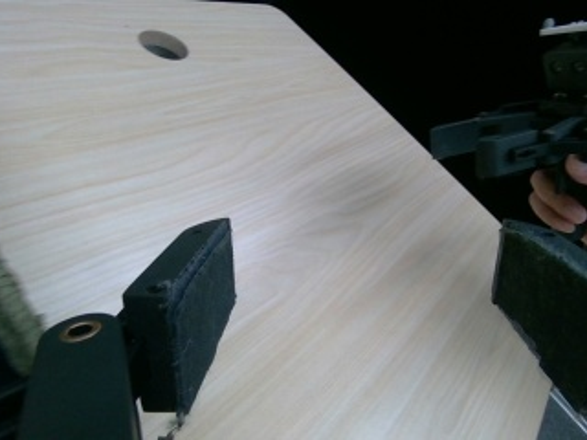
Question: Let me know the depth of point column 479, row 259. Roughly is fine.
Answer: 44 cm

Question: How far are point column 455, row 279 and point column 358, row 356 from each other? Roughly is fine.
Answer: 16 cm

Question: What is the distance between the camera and point column 140, row 162? Roughly is fine.
Answer: 33 cm

